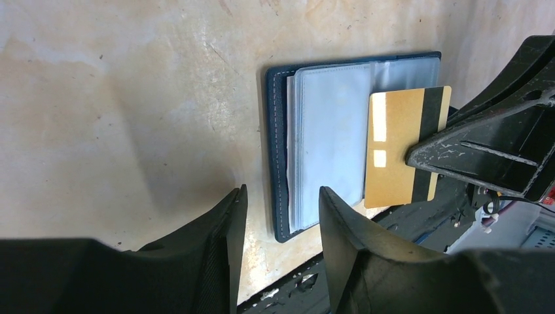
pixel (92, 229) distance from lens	11.6 centimeters
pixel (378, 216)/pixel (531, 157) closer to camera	pixel (531, 157)
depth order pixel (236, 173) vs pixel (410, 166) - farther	pixel (410, 166)
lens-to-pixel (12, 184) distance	9.7 centimeters
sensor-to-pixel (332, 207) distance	10.9 centimeters
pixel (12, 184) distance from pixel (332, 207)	11.4 centimeters
